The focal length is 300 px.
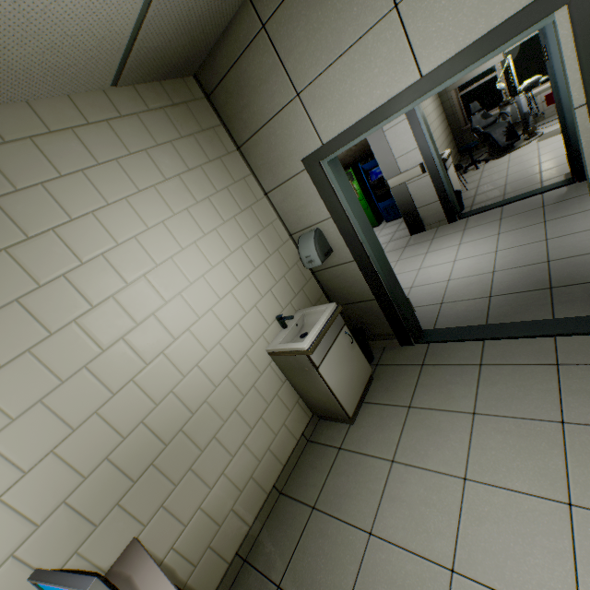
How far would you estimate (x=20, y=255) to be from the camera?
163 cm

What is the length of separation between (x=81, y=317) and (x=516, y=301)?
3.65 meters

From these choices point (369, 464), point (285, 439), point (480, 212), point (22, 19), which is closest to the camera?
point (22, 19)

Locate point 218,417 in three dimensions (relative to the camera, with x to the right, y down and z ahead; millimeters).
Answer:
(-589, 945, 2283)

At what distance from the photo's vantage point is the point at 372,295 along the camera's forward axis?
3.08 meters

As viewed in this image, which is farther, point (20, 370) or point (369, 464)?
point (369, 464)

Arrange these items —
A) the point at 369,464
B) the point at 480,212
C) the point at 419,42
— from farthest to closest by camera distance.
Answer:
the point at 480,212 → the point at 369,464 → the point at 419,42

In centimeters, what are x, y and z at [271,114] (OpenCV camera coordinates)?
(-20, -152, 249)

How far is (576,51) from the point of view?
147 cm

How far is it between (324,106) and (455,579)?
3066 mm

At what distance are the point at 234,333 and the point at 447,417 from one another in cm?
183

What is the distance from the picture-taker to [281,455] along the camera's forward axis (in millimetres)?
2633

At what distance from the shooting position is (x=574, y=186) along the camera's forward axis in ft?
13.4

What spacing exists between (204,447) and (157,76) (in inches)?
113

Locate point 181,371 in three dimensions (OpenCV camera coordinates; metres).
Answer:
(-0.83, 0.56, 2.14)

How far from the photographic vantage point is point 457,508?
5.86 ft

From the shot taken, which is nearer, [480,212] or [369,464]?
[369,464]

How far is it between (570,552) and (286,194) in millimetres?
3011

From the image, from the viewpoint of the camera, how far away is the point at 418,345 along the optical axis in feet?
10.3

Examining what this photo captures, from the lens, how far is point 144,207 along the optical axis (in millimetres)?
2152

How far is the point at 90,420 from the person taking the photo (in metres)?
1.73

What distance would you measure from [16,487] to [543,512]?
2730 mm

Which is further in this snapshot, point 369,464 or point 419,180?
point 419,180
